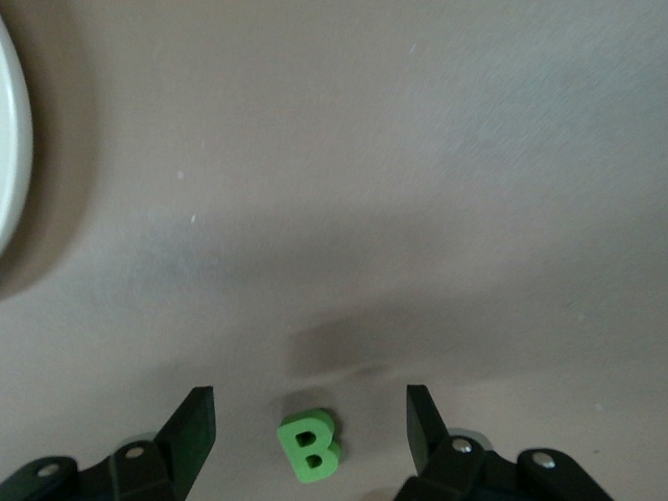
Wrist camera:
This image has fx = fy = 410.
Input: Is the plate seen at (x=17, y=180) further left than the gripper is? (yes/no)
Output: yes
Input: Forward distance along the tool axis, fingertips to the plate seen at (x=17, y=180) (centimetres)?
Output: ~1.1 centimeters
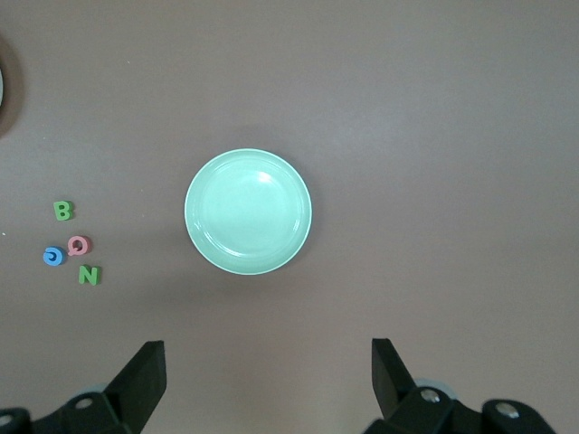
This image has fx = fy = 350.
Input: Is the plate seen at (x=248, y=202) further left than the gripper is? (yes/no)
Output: yes
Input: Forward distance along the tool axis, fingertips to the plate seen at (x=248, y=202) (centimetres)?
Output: ~41.0 centimeters
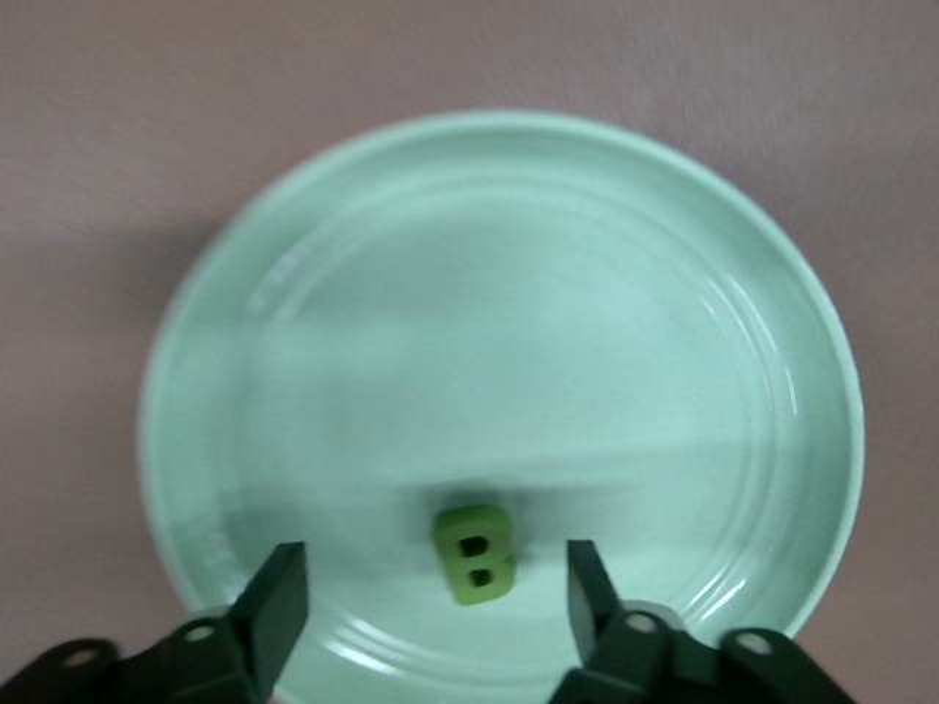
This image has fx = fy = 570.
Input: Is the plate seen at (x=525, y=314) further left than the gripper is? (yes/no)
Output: no
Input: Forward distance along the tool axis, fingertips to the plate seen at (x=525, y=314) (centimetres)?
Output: ~1.0 centimeters
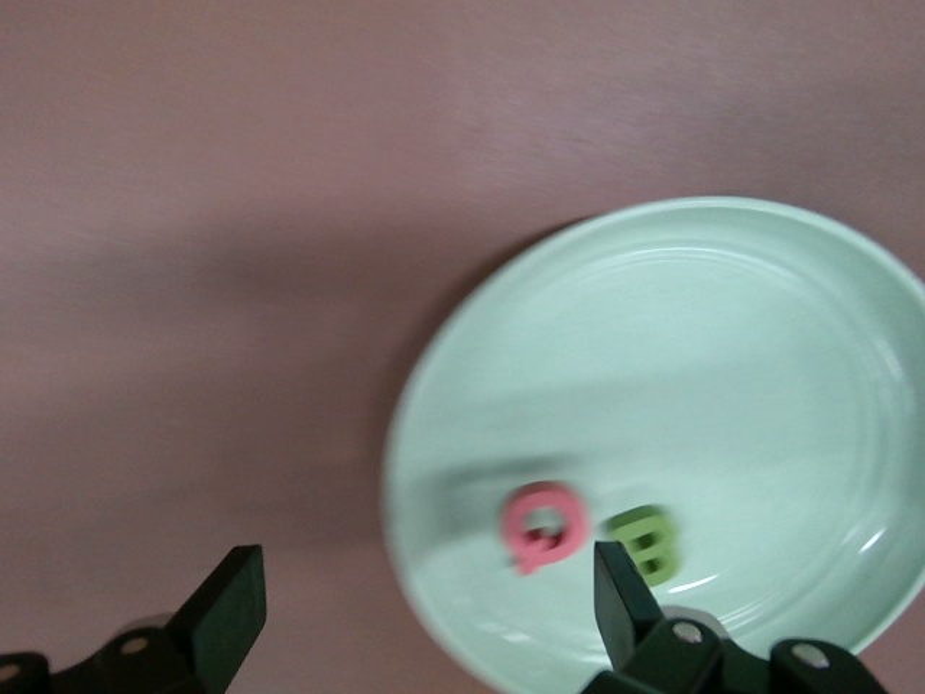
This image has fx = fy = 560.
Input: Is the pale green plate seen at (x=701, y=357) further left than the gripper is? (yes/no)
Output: no
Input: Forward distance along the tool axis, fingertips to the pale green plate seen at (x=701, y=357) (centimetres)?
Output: ~4.2 centimeters
